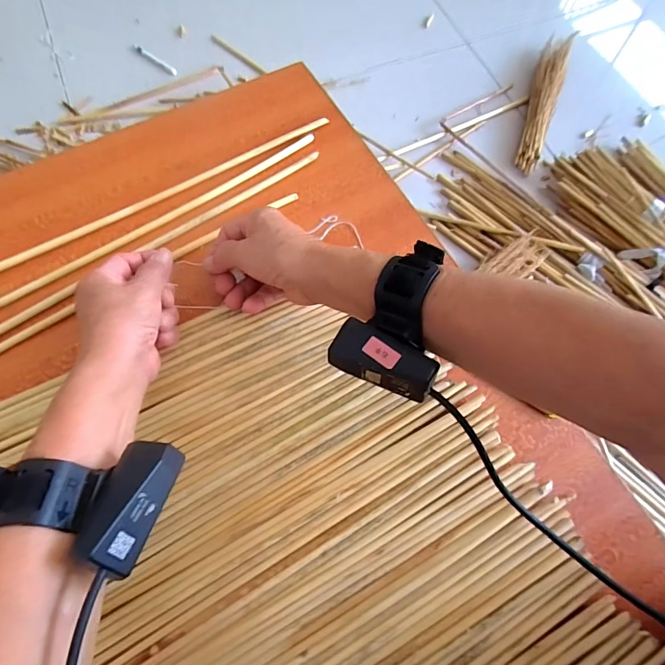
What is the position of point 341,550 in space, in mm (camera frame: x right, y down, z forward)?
(7, 172, 337)

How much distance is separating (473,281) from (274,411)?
20.2 cm

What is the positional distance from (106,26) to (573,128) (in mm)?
977

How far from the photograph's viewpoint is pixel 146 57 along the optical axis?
0.86 meters

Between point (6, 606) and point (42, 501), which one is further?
point (42, 501)

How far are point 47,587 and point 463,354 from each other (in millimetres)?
267

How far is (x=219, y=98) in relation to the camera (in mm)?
510

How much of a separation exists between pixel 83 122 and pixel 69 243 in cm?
50.6

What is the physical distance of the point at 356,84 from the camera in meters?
0.84

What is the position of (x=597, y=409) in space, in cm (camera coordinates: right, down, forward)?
(13.9, 4.1, 22.4)

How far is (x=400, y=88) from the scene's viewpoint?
0.83m

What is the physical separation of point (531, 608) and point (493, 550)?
4.7 cm

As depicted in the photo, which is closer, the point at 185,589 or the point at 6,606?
the point at 6,606

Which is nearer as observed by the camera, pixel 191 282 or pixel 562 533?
pixel 562 533

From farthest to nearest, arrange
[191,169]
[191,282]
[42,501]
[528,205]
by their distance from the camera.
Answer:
1. [528,205]
2. [191,169]
3. [191,282]
4. [42,501]

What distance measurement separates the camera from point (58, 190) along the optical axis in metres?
0.46

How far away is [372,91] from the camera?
0.84 meters

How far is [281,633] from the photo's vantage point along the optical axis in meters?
0.32

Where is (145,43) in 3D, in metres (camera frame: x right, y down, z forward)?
(-0.380, -0.588, 0.868)

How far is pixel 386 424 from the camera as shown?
0.37 m

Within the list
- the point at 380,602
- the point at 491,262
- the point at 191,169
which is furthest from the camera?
the point at 491,262

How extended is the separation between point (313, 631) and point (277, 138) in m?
0.48

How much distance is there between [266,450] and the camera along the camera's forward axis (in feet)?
1.18
